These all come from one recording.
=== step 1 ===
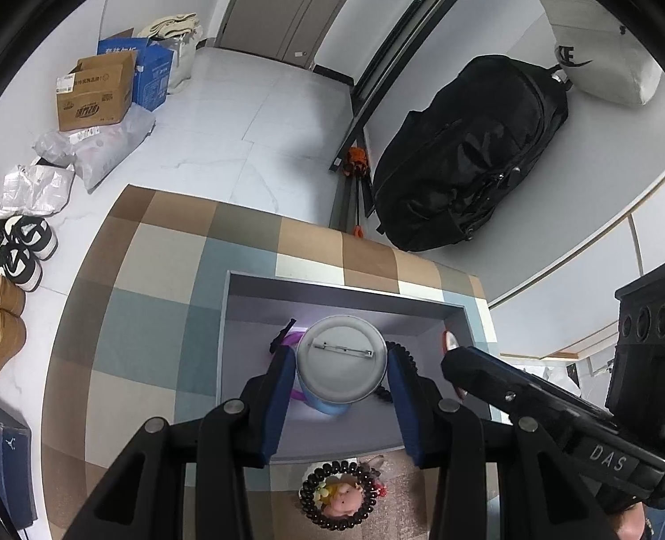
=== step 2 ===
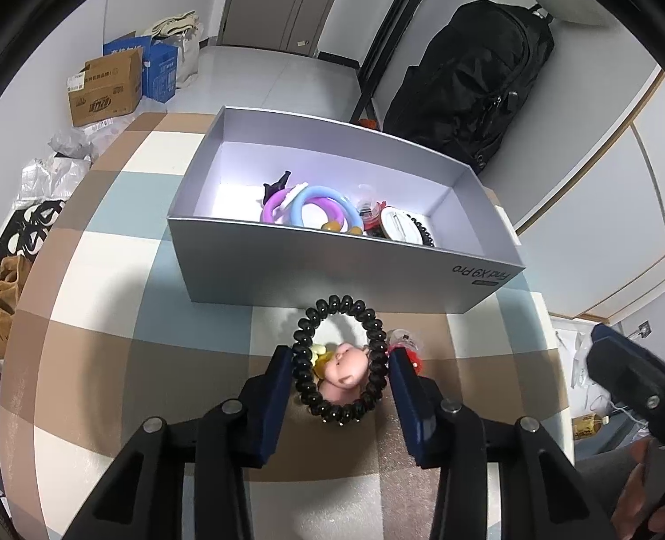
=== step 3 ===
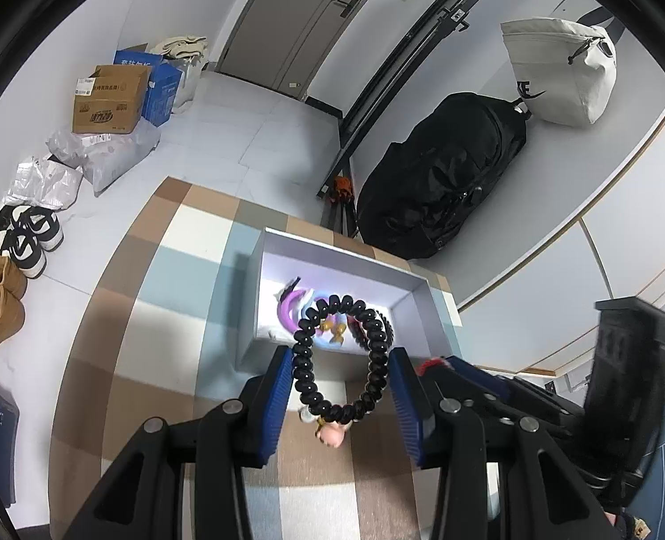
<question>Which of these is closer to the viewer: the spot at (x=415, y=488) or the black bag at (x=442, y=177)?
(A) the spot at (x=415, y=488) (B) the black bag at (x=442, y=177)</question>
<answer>A</answer>
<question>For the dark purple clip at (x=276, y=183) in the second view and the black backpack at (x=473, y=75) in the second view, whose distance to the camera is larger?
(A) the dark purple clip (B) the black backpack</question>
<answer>B</answer>
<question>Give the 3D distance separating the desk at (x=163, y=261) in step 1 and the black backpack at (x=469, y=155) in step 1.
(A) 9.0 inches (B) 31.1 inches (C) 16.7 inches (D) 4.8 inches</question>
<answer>C</answer>
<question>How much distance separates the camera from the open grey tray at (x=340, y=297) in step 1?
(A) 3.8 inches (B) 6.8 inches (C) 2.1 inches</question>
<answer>B</answer>
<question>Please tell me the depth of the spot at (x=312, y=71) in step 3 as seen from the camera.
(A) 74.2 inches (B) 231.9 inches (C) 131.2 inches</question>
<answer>A</answer>
